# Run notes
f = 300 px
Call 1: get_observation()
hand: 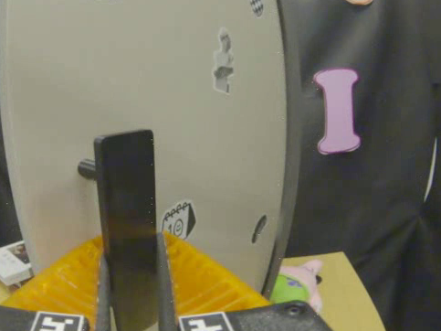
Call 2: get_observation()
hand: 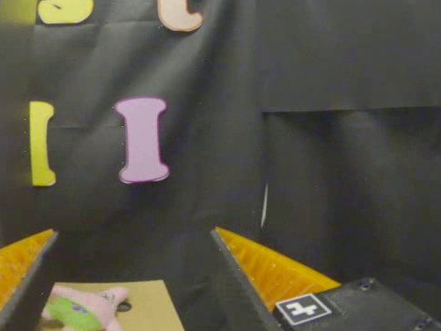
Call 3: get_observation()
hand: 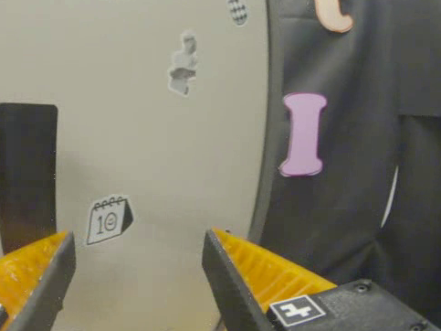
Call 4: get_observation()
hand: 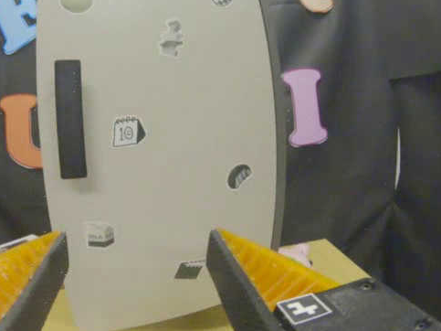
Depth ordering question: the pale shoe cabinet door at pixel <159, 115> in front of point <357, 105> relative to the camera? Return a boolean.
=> true
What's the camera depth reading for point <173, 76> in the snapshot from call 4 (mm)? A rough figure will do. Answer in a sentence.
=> Judging by eye, point <173, 76> in the snapshot from call 4 is 362 mm from the camera.
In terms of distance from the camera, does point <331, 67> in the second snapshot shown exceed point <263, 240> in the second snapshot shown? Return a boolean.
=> false
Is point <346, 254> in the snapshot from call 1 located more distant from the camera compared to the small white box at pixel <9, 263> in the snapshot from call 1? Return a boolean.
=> true
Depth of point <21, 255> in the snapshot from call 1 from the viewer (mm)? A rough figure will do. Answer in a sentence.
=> Point <21, 255> in the snapshot from call 1 sits 680 mm from the camera.
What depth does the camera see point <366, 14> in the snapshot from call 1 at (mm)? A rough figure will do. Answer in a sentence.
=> Relative to the camera, point <366, 14> in the snapshot from call 1 sits at a depth of 845 mm.
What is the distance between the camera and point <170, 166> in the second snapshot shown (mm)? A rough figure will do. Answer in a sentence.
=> The distance between the lens and point <170, 166> in the second snapshot shown is 973 mm.
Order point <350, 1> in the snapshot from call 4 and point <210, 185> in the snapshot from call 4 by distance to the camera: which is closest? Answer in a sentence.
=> Comparing how far point <350, 1> in the snapshot from call 4 and point <210, 185> in the snapshot from call 4 are from the camera, the nearer is point <210, 185> in the snapshot from call 4.
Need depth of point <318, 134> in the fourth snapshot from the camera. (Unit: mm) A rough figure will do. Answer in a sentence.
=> The camera is separated from point <318, 134> in the fourth snapshot by 1073 mm.
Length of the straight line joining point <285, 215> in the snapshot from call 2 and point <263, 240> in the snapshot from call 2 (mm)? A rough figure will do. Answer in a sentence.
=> The distance of point <285, 215> in the snapshot from call 2 from point <263, 240> in the snapshot from call 2 is about 165 mm.
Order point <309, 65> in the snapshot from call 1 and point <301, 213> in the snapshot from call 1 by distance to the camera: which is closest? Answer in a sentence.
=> In the depth comparison of point <309, 65> in the snapshot from call 1 and point <301, 213> in the snapshot from call 1, the closer one is point <309, 65> in the snapshot from call 1.
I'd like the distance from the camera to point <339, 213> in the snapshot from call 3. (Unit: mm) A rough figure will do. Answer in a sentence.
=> The camera sees point <339, 213> in the snapshot from call 3 at a depth of 1063 mm.
